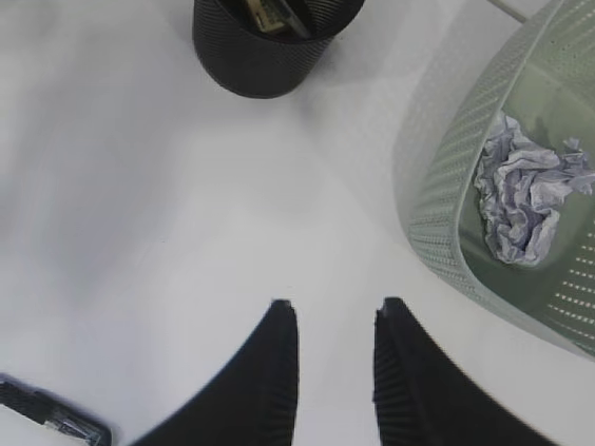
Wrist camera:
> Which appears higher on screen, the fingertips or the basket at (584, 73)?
The basket at (584, 73)
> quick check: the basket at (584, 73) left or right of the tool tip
Right
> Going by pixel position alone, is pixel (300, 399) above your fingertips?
No
